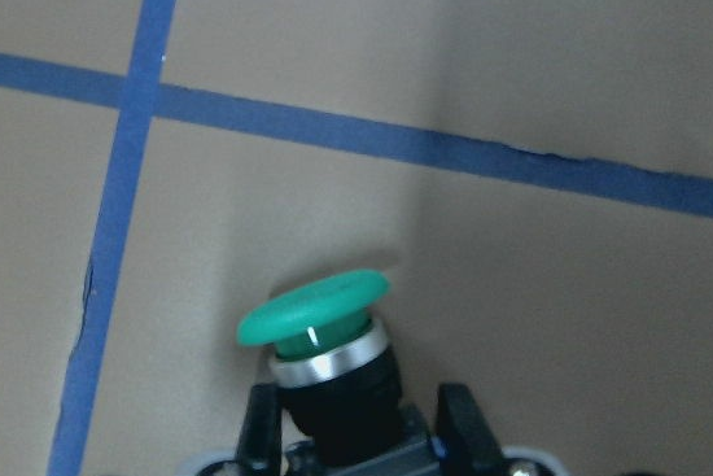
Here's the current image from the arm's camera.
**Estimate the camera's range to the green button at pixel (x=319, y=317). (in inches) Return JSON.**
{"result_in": 5.3}

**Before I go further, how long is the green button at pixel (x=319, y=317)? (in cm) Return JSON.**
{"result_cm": 3.4}

